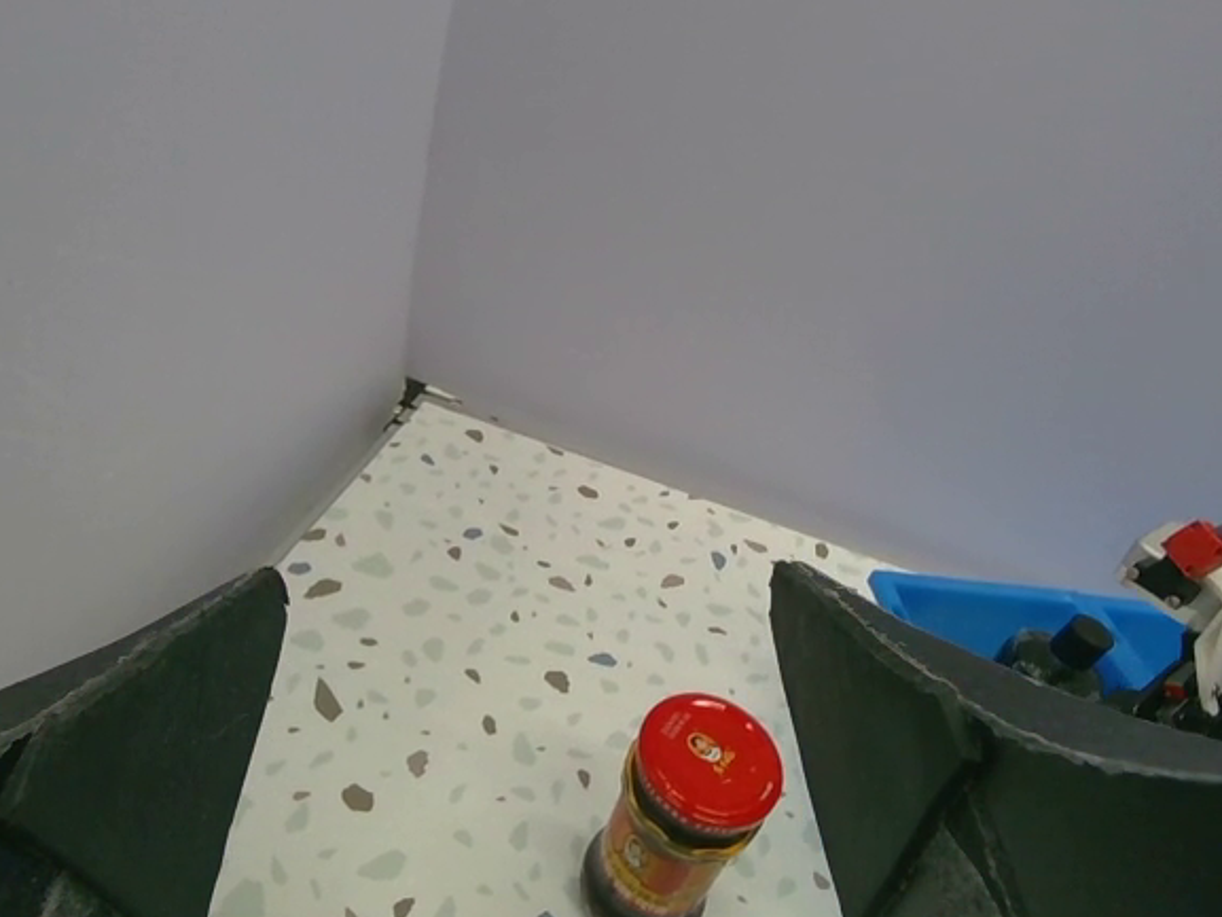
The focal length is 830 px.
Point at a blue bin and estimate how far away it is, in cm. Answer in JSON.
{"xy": [973, 615], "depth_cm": 53.7}
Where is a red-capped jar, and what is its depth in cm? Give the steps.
Location: (704, 765)
Edge pixels: (622, 788), (730, 859)
Size in the image = √((730 - 622)² + (859 - 788)²) = 129 px
Real size ≈ 5.4 cm
Distance = focal length × real size / size in the image = 830 × 5.4 / 129 = 34.7 cm
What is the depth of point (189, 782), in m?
0.110
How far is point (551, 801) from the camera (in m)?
0.474
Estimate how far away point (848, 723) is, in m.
0.110
